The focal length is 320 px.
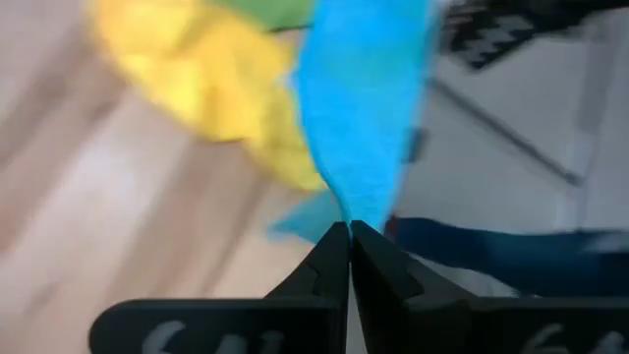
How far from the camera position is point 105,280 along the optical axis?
32.4 cm

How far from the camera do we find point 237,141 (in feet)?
1.29

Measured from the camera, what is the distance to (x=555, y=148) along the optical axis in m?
1.71

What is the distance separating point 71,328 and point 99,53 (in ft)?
0.97

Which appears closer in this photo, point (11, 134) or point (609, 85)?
point (11, 134)

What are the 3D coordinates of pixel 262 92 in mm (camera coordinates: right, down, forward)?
(-68, -109, 397)

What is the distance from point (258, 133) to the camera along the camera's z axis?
380 mm

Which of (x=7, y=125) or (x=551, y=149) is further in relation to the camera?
(x=551, y=149)

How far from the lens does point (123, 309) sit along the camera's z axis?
3.5 centimetres

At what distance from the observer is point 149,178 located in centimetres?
35.4

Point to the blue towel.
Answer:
[346,208]

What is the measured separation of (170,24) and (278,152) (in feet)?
0.63

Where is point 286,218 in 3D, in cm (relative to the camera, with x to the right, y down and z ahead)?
(-3.8, 4.8, 39.6)

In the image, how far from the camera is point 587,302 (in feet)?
0.11

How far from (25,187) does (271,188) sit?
250 millimetres

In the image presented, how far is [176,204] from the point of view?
1.178 ft

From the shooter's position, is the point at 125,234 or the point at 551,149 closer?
the point at 125,234

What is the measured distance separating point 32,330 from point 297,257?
267 millimetres
